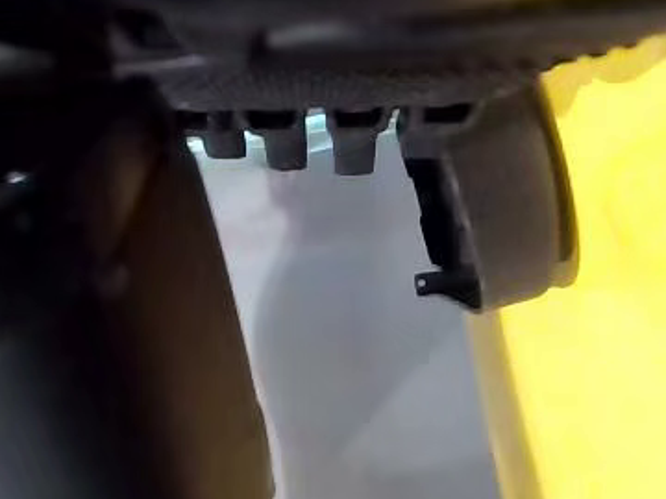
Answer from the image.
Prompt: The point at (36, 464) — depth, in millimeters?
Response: 53 millimeters

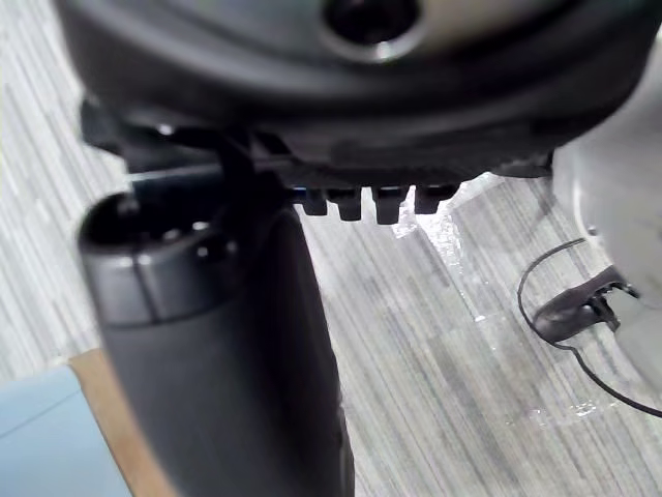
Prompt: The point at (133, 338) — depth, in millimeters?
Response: 53 millimeters

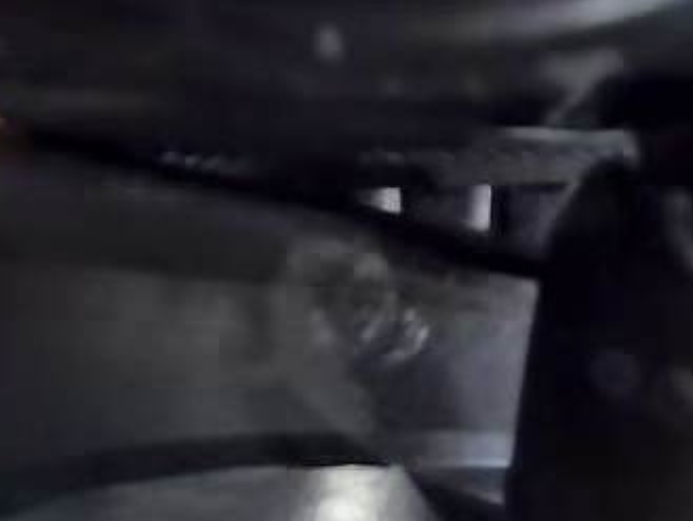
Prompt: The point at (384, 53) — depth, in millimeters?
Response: 51 millimeters

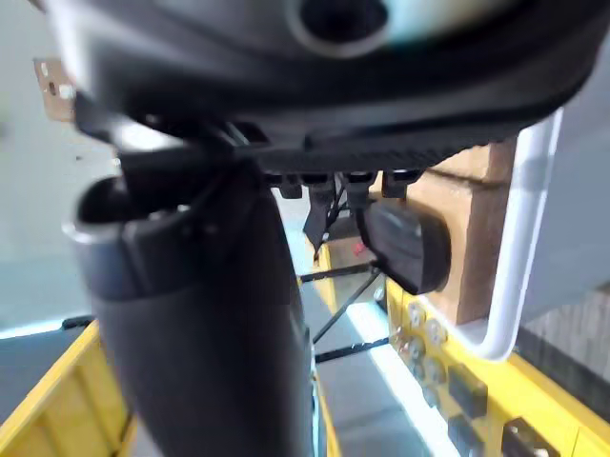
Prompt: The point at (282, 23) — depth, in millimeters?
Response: 44 millimeters

